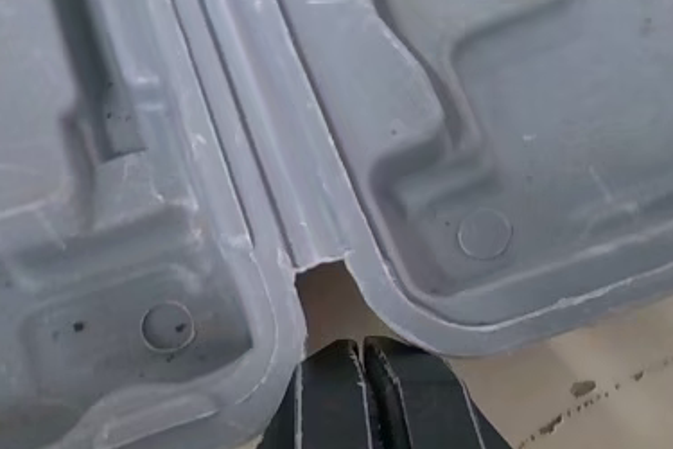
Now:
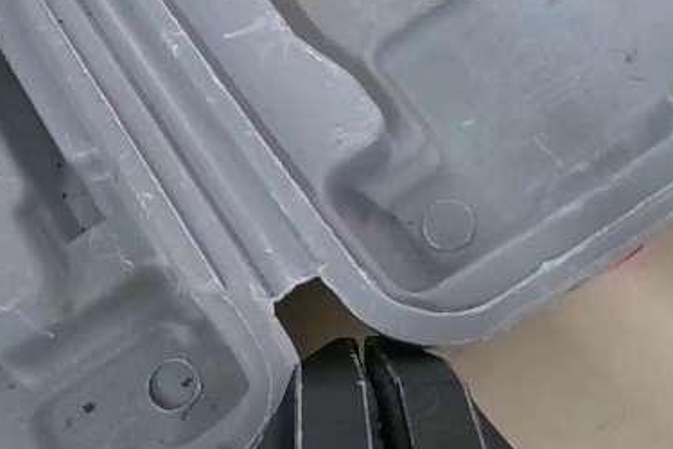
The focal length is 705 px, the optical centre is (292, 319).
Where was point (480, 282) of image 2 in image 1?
moved
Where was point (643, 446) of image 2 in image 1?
out of view
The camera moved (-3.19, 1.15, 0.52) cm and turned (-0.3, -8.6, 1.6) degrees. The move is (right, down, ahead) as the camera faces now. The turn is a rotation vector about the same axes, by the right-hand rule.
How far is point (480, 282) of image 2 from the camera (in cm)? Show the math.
Match in image 1: it moved, so can't triangulate
Depth by eye ≈ 8.8 cm
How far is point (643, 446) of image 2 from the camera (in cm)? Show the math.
Match in image 1: out of view, so can't triangulate
Depth by eye ≈ 9.6 cm
